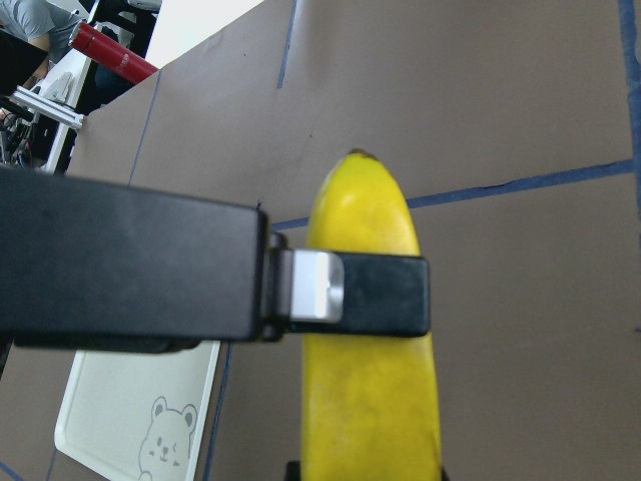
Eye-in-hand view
Along the camera's viewing axis, the surface at (132, 85) is 119 cm out.
Along the camera's viewing axis, the surface at (500, 371) is 33 cm out.
Along the camera's viewing axis, the surface at (314, 231) is 14 cm out.
Along the camera's viewing axis, the surface at (183, 39) is 114 cm out.
Along the camera's viewing axis, the surface at (621, 140) is 32 cm out.
Along the camera's viewing axis, the surface at (303, 225) is 51 cm out.
Looking through the camera, the surface at (397, 143) is about 46 cm away.
